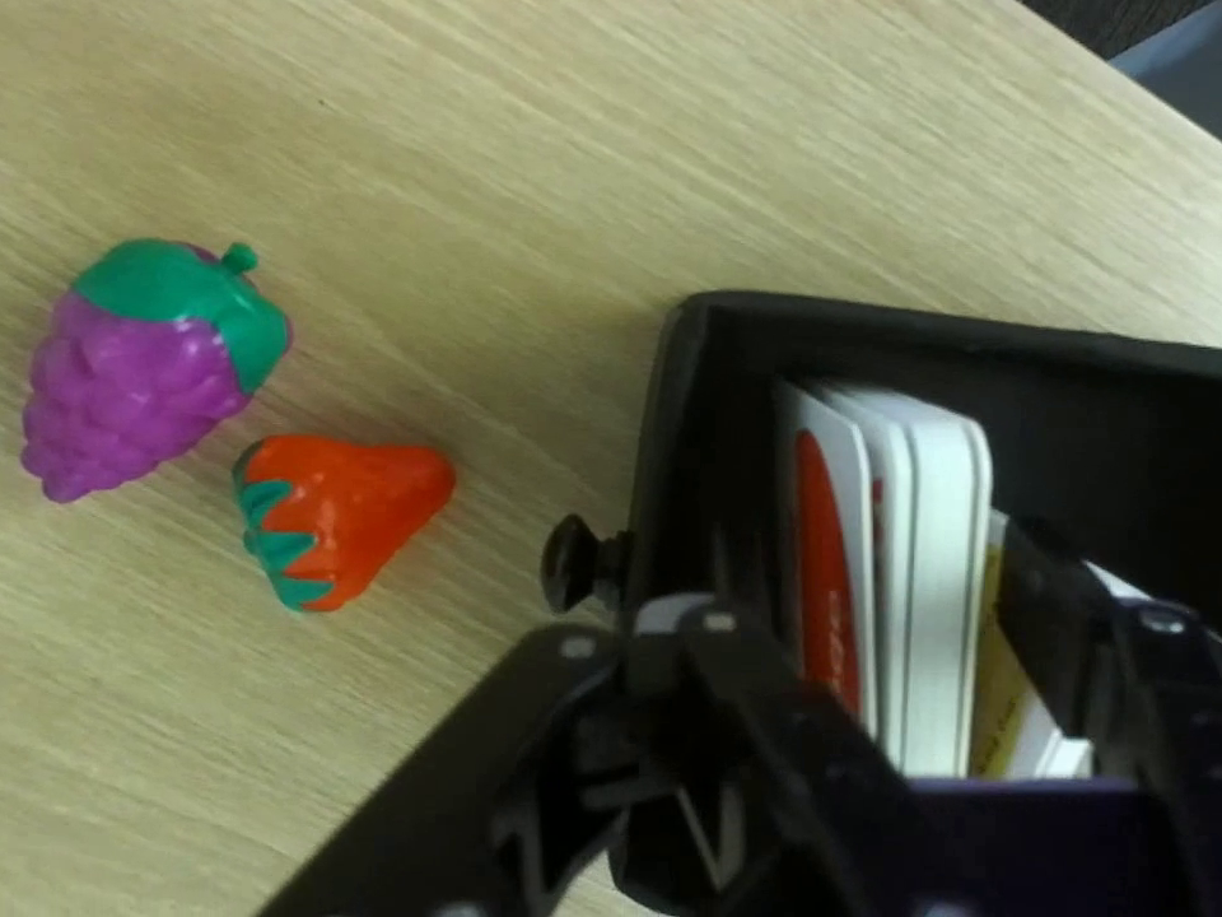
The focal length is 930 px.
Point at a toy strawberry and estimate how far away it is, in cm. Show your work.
Pixel: (339, 498)
Opposite edges: (330, 609), (347, 443)
Apparent size = √((347 - 330)² + (609 - 443)²) = 167 px
True size ≈ 4.0 cm
Distance from the camera = focal length · true size / apparent size = 930 · 4.0 / 167 = 22.3 cm
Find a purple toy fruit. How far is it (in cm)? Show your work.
Pixel: (163, 348)
Opposite edges: (25, 442), (245, 279)
Apparent size = √((245 - 25)² + (442 - 279)²) = 274 px
True size ≈ 6.4 cm
Distance from the camera = focal length · true size / apparent size = 930 · 6.4 / 274 = 21.7 cm
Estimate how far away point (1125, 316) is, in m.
0.258
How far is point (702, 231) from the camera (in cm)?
24.9
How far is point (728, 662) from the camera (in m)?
0.115
